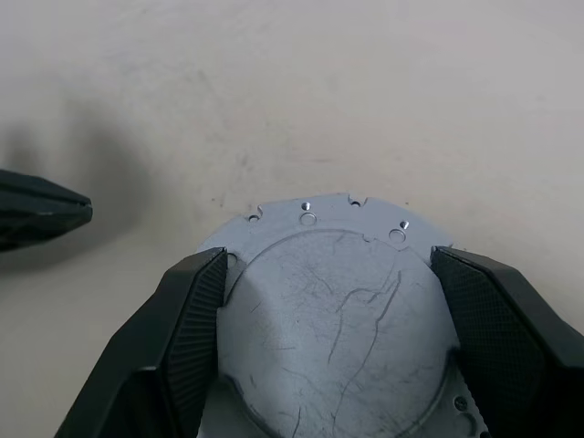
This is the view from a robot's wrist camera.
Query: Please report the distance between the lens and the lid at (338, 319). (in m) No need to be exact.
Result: 0.09 meters.
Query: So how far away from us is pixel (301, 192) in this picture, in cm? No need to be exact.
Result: 16 centimeters.
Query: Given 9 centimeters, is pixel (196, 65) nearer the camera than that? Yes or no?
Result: No.
